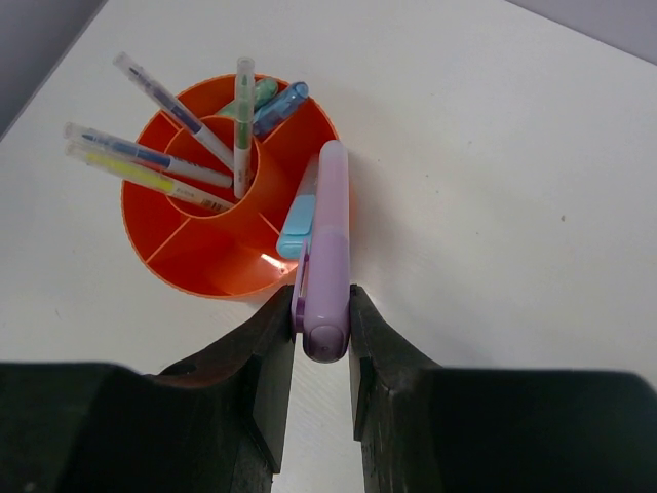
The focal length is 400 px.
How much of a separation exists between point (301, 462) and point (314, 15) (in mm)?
385

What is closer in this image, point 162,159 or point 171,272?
point 162,159

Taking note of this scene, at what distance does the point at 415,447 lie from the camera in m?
0.044

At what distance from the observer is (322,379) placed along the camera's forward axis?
0.311 m

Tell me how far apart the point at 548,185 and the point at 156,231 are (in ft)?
0.955

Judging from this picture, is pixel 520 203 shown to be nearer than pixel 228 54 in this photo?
Yes

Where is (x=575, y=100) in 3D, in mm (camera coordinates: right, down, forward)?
(191, -115, 320)

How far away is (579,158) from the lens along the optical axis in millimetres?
311

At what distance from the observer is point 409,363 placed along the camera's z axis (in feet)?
0.258

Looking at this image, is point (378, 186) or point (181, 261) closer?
point (181, 261)

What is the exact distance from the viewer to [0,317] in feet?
1.203

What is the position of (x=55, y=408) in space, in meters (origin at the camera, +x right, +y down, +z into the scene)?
(-0.022, 0.013, 0.032)

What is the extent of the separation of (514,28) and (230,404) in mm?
386

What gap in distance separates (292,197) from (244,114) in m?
0.076

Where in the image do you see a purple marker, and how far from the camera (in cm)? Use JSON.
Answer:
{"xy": [326, 236], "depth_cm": 14.4}

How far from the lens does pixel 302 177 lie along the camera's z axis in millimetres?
261

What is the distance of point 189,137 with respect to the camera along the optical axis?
0.236 m

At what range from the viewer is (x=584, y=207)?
11.94 inches
